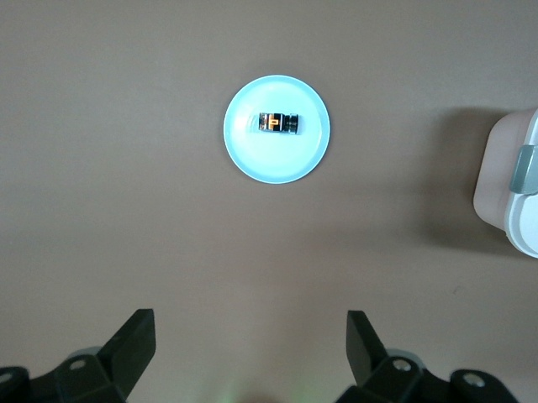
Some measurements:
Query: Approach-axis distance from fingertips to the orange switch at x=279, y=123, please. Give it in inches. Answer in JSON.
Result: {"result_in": 15.7}
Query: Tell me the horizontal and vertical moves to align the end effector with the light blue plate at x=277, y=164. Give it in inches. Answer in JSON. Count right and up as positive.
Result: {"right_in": 0.8, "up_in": 3.8}
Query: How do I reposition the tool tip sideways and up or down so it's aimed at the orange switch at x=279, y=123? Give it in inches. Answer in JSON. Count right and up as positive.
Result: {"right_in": 0.9, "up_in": 6.5}
